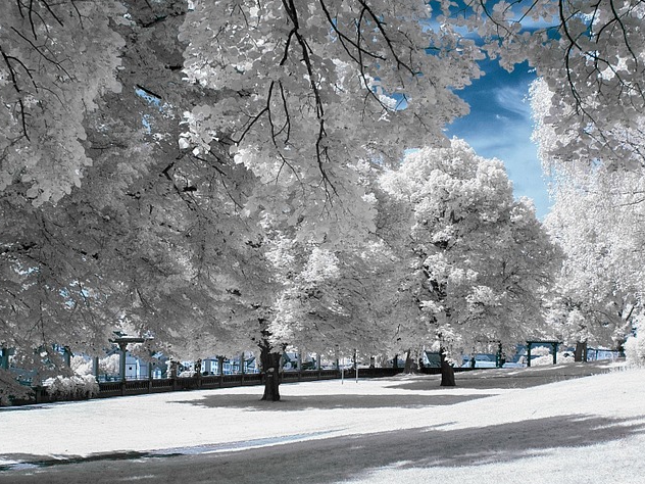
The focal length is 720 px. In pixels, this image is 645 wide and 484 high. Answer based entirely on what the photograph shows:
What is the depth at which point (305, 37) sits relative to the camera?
21.0ft

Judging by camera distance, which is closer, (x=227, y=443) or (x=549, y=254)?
(x=227, y=443)

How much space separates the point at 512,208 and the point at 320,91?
3587 centimetres

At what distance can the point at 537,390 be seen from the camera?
26374mm

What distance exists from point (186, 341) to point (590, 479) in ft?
28.4

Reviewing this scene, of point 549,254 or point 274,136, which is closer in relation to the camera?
point 274,136

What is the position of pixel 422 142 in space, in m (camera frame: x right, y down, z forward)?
(0.94, -0.95, 7.13)

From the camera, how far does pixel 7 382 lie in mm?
12253

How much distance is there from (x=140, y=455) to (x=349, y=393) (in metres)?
22.0

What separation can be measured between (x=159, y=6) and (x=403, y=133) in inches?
215

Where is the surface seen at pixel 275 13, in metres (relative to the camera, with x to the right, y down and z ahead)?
(-0.43, -1.96, 6.38)

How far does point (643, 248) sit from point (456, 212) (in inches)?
742

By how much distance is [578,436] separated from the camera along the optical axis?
1276 centimetres

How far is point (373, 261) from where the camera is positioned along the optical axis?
35.2 metres

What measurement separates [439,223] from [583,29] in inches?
1412

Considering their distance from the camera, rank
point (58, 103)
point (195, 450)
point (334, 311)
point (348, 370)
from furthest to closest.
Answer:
point (348, 370)
point (334, 311)
point (195, 450)
point (58, 103)

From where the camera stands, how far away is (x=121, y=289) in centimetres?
1396

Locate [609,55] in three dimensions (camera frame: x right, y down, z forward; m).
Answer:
(2.25, -1.45, 6.00)

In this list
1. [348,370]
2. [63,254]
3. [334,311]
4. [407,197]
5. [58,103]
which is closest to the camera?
[58,103]

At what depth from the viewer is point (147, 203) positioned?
12.4 metres

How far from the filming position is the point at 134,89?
10.7m

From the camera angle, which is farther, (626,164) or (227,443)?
(227,443)

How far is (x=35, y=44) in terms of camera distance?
5901 millimetres
